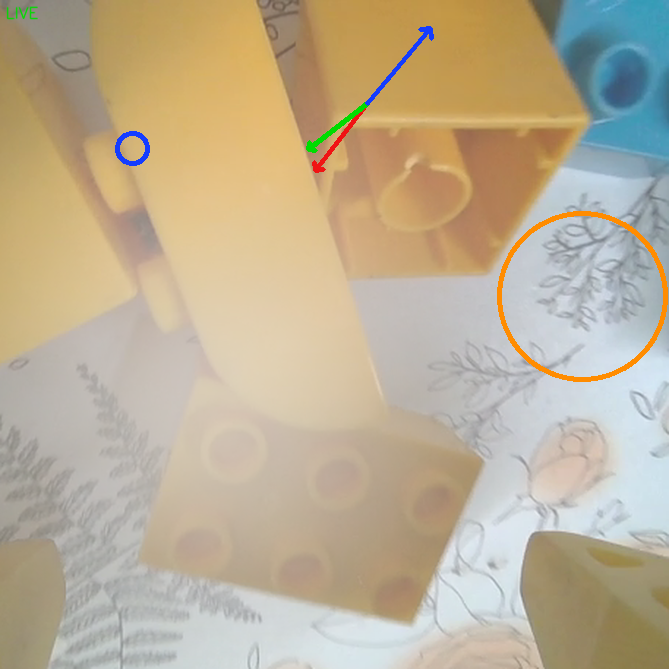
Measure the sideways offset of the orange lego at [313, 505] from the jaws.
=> right 0.3cm
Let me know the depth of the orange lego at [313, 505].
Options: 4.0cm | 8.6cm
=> 8.6cm
